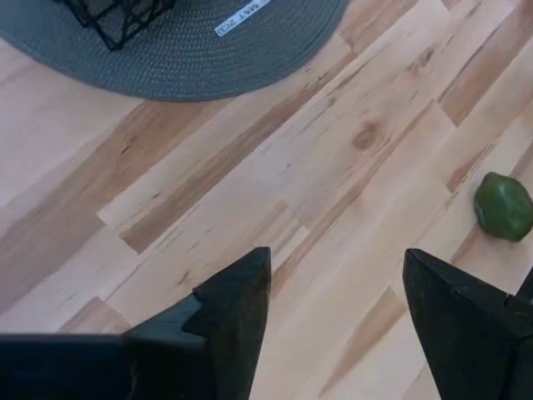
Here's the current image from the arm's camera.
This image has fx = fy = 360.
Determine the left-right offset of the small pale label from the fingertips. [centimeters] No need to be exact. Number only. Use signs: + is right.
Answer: -8
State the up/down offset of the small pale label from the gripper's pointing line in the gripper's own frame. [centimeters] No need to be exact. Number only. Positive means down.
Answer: -10
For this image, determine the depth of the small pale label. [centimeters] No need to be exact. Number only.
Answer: 32
